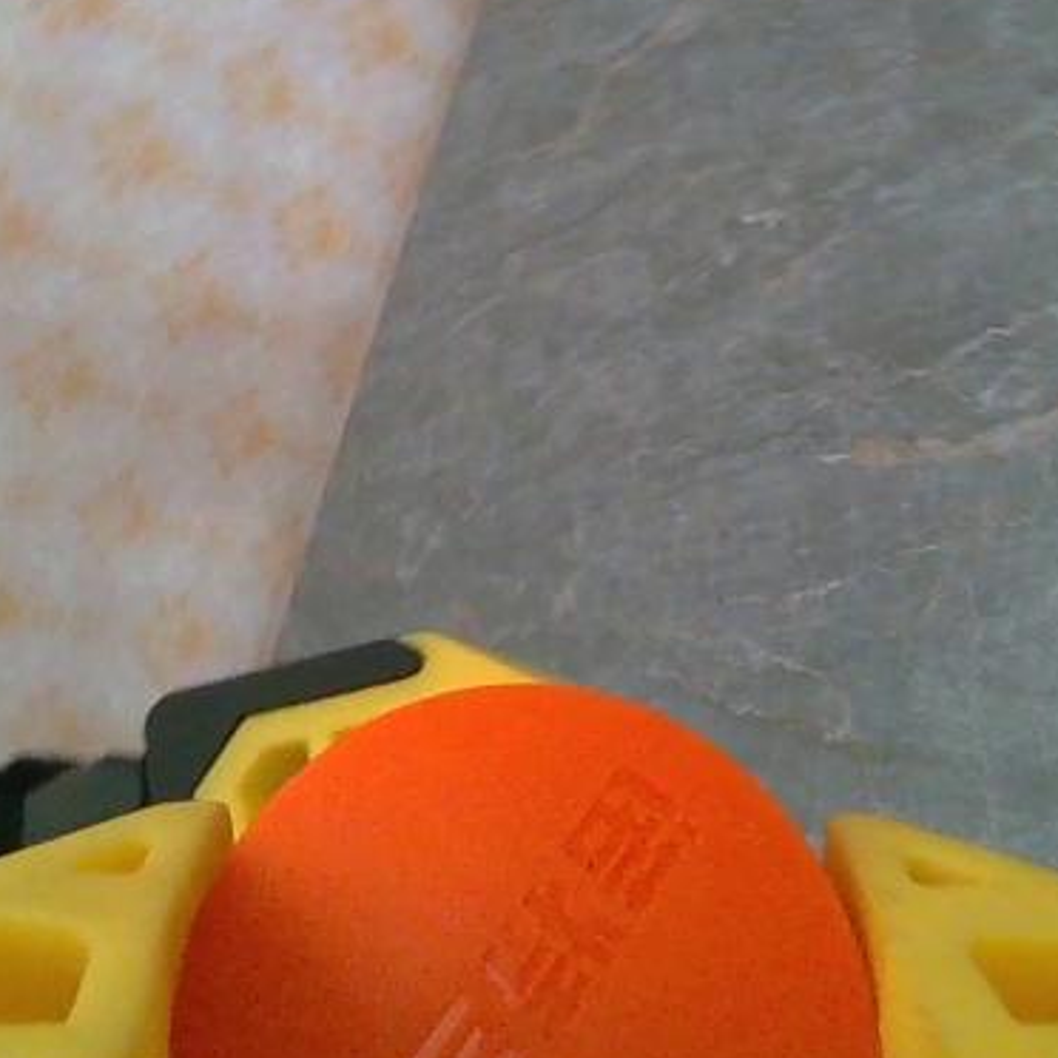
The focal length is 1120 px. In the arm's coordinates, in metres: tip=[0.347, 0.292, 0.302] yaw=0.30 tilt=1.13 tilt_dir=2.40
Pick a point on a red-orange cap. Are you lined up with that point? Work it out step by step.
Red-orange cap: at (519, 942)
Going straight down, the gripper lands at: (547, 866)
Offset right in the picture ≈ 0.013 m (as if seen from straight overhead; perspective puts the point's pixel left of the landing spot)
Offset up in the picture ≈ -0.006 m
Picture right, in the arm's axes = (cos(yaw), sin(yaw)) = (cos(0.30), sin(0.30)) = (0.955, 0.296)
Picture up, in the arm's axes = (-sin(yaw), cos(yaw)) = (-0.296, 0.955)
Move = offset right × picture right + offset up × picture up = 0.013 × (0.955, 0.296) + (-0.006) × (-0.296, 0.955) = (0.014, -0.002) m
Goal = tip + move = (0.347, 0.292) + (0.014, -0.002) = (0.361, 0.290) m
Distance to move = √(0.014² + (-0.002)²) = 0.014 m
Lined up (within 0.02 m)? 0.014 < 0.02, so yes
